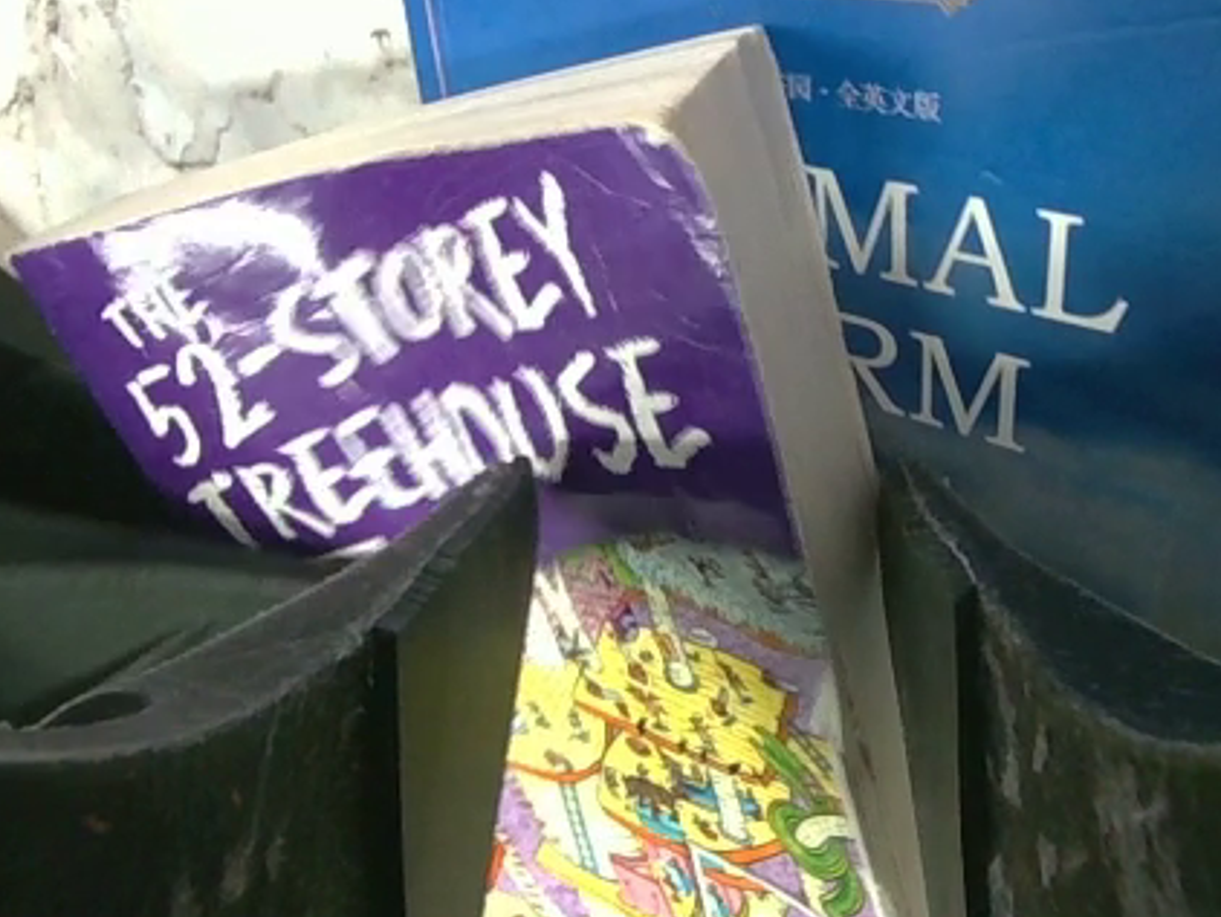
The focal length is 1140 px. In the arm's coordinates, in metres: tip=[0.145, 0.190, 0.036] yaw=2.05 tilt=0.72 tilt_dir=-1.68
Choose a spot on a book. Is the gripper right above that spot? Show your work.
Book: pixel (1199, 67)
Going straight down, the gripper lands at: (705, 492)
Gap right in the picture ~ 0.049 m
Gap up in the picture ~ 0.059 m
Picture right, in the arm's axes = (cos(yaw), sin(yaw)) = (cos(2.05), sin(2.05)) = (-0.461, 0.887)
Picture up, in the arm's axes = (-sin(yaw), cos(yaw)) = (-0.887, -0.461)
Move = gap right * picture right + gap up * picture up = 0.049 * (-0.461, 0.887) + 0.059 * (-0.887, -0.461) = (-0.075, 0.016) m
Goal = tip + move = (0.145, 0.190) + (-0.075, 0.016) = (0.070, 0.206) m
Distance to move = sqrt((-0.075)**2 + 0.016**2) = 0.077 m
Lined up (within 0.02 m)? 0.077 >= 0.02, so no
